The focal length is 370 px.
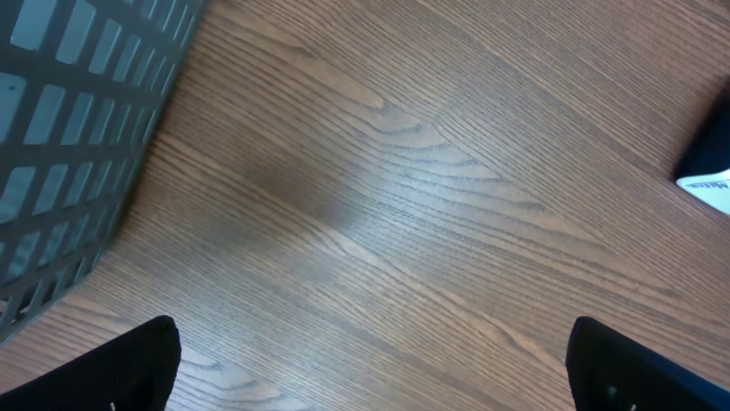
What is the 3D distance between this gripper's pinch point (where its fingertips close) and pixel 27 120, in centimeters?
15.6

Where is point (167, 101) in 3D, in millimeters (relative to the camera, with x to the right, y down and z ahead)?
(-167, -88, 307)

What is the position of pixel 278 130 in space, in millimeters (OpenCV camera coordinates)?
(-76, -65, 320)

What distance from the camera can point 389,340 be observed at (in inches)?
14.04

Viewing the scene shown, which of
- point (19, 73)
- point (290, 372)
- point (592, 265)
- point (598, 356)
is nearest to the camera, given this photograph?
point (598, 356)

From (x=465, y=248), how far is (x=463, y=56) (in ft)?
0.578

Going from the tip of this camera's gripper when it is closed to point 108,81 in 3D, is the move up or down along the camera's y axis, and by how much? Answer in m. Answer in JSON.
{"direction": "up", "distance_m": 0.099}

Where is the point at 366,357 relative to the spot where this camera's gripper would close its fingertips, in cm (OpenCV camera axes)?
(0.1, 11.2, 26.1)

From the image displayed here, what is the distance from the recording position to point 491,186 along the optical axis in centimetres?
34.9

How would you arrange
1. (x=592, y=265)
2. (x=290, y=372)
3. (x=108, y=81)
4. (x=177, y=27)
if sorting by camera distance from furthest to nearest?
(x=592, y=265)
(x=290, y=372)
(x=177, y=27)
(x=108, y=81)

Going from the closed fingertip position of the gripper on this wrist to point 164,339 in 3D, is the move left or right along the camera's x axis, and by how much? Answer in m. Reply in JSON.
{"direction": "left", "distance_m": 0.047}

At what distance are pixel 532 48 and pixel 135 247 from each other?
1.300 ft

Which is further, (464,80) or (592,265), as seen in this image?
(592,265)

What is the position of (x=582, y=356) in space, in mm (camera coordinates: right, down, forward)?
(50, 35, 85)

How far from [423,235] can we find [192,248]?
0.208 meters

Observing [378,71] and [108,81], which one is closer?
[108,81]

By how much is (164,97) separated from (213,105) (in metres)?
0.037

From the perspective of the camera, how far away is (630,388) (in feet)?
0.233

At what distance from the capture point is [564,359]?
0.382 meters

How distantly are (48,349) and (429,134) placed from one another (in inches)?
15.22

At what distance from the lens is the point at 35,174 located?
0.162 m

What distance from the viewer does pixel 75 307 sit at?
0.319 metres

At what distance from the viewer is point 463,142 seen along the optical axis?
0.341 metres

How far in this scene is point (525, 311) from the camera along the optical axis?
0.370 metres

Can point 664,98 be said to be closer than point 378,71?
No

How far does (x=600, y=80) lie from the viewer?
349 millimetres

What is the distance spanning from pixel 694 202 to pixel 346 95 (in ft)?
1.217
